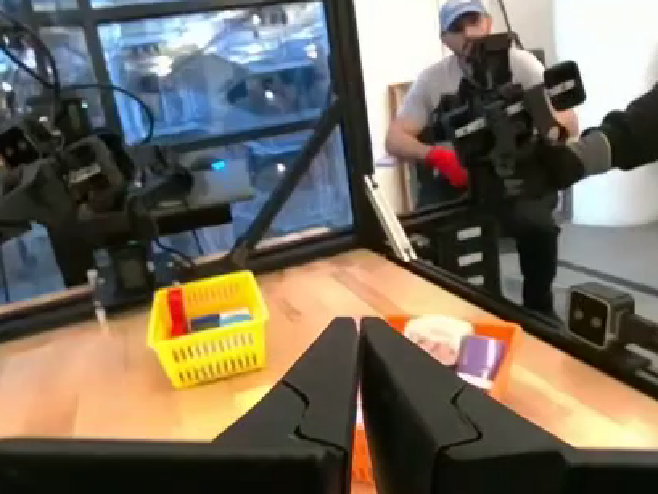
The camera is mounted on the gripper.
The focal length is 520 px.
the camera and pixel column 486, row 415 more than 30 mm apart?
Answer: yes
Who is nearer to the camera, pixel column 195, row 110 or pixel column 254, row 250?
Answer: pixel column 254, row 250
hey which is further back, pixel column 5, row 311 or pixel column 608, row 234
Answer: pixel column 608, row 234
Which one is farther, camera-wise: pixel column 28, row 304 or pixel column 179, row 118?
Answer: pixel column 179, row 118
